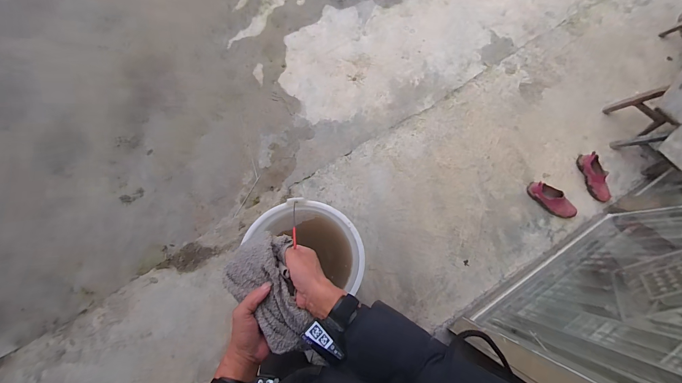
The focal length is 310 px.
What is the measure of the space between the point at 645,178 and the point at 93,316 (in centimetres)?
249.7

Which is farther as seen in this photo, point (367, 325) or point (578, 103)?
point (578, 103)

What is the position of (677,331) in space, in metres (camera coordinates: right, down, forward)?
(0.763, 0.318, 0.692)

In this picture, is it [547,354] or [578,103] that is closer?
[547,354]

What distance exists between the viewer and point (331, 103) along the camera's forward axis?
163.5cm

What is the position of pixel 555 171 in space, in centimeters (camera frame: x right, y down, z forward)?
(102.5, -9.8, 145.9)

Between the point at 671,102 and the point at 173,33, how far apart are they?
2.36 meters

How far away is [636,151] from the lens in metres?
1.43

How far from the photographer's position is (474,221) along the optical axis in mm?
1420

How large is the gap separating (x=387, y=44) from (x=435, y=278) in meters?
1.29

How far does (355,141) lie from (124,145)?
3.745 feet

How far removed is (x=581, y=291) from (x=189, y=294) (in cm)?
153.7

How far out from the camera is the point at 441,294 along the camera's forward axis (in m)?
1.37

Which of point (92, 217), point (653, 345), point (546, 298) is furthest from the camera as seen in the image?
point (92, 217)

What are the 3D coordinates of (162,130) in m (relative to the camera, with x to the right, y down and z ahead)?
(-0.898, -0.309, 1.537)

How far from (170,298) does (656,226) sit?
2063 millimetres

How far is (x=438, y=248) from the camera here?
1.40 metres

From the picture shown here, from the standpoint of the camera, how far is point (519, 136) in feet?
4.96

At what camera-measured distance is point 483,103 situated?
1.52 meters

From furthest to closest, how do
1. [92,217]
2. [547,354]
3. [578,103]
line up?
[578,103] → [92,217] → [547,354]

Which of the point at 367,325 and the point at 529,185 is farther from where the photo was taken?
the point at 529,185

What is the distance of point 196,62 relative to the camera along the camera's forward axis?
161.3 centimetres

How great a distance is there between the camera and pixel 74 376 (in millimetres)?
1193
